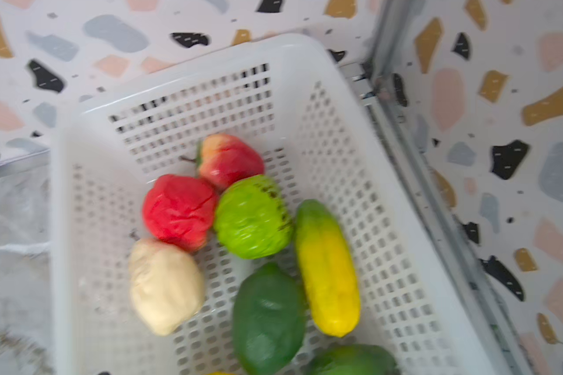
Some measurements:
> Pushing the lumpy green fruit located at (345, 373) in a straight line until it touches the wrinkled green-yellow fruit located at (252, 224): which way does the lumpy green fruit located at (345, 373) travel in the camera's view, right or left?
Left
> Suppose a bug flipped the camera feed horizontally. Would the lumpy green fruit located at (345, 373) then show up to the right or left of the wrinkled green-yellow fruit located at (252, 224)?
Left
